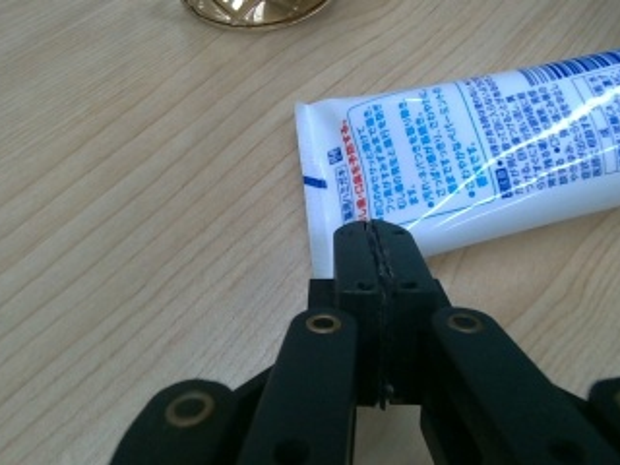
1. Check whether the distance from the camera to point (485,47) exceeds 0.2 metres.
No
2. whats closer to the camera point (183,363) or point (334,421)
Point (334,421)
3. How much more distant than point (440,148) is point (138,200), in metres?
0.025 metres
